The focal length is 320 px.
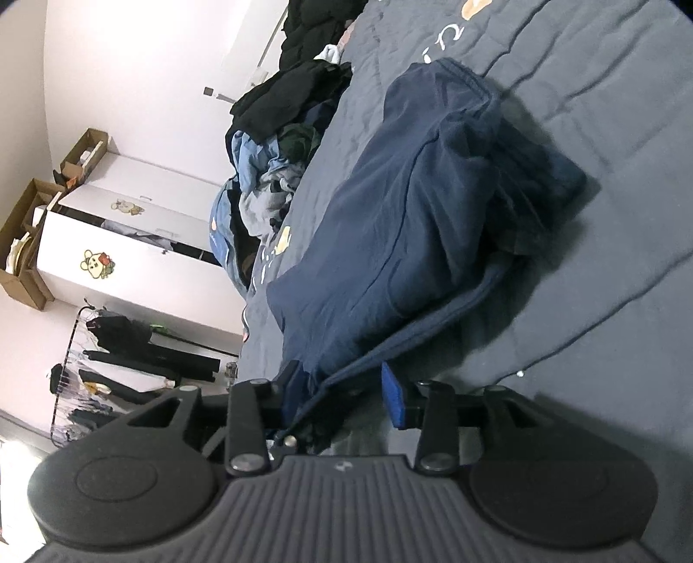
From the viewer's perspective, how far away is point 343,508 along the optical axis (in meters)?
0.05

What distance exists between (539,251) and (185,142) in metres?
2.53

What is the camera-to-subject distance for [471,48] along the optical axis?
224 mm

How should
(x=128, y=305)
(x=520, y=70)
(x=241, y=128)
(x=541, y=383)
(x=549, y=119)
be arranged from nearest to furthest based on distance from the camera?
1. (x=541, y=383)
2. (x=549, y=119)
3. (x=520, y=70)
4. (x=241, y=128)
5. (x=128, y=305)

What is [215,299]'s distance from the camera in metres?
1.95

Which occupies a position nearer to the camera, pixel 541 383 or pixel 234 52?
pixel 541 383

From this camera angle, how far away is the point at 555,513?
38mm

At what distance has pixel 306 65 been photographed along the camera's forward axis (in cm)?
66.4

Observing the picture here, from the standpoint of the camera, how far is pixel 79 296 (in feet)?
5.54

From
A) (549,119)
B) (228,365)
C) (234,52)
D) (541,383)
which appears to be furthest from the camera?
(228,365)

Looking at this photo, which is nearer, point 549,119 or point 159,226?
point 549,119

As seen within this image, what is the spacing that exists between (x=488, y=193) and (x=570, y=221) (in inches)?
2.08

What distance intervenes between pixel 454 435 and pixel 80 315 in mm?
2446

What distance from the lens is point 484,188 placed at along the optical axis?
10.1cm

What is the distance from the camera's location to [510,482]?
4.9cm

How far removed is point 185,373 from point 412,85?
210.2 cm

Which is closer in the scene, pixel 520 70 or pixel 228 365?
pixel 520 70

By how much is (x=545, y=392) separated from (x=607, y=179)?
0.320ft

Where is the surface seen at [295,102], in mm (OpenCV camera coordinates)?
(-108, -433, 646)

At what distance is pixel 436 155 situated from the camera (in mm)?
113

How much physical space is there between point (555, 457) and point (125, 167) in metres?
2.83

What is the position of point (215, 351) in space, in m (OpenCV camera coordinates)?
(-0.920, 0.434, 2.176)

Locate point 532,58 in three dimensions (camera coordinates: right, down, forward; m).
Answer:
(0.134, -0.165, 0.153)
